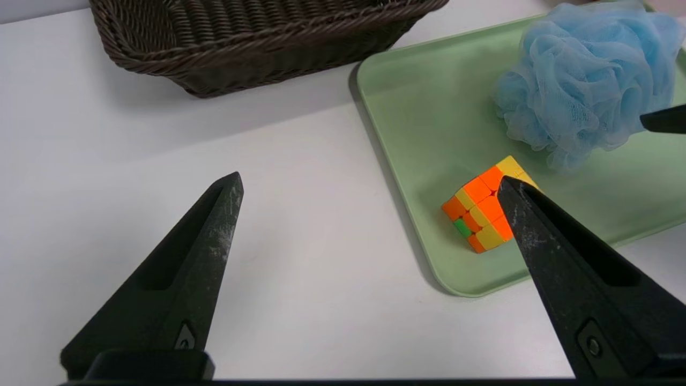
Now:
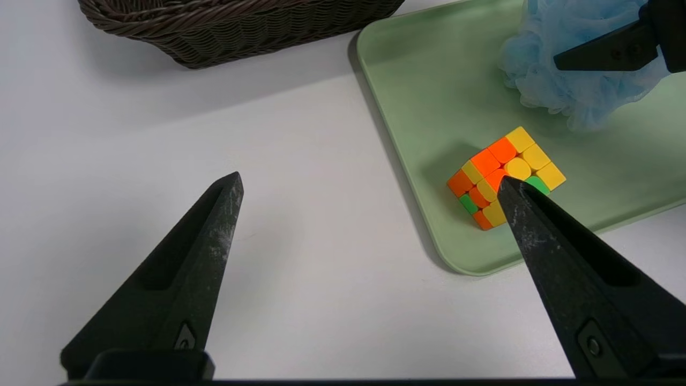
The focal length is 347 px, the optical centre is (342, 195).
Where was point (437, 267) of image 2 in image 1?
[431, 288]
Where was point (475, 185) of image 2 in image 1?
[468, 211]
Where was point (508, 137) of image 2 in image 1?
[498, 166]
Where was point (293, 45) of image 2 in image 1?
[297, 76]
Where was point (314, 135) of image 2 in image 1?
[316, 161]
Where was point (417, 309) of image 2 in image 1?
[413, 329]
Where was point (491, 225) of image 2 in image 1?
[484, 248]
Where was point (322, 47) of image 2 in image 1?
[324, 78]
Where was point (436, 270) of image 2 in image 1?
[432, 291]
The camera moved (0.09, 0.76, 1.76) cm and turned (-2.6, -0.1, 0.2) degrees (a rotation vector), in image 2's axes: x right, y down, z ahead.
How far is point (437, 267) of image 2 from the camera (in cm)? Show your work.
In image 1: (431, 288)
Lens distortion: small
Without the rotation = (431, 288) rotated by (2.6, 0.1, -0.2) degrees = (431, 271)
Shift in x = 431 - 437 = -6 px, too small to triangulate
Estimated depth ≈ 29.6 cm
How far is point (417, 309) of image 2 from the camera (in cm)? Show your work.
In image 1: (413, 329)
Lens distortion: small
Without the rotation = (413, 329) rotated by (2.6, 0.1, -0.2) degrees = (413, 311)
Shift in x = 413 - 417 = -4 px, too small to triangulate
Estimated depth ≈ 28.5 cm
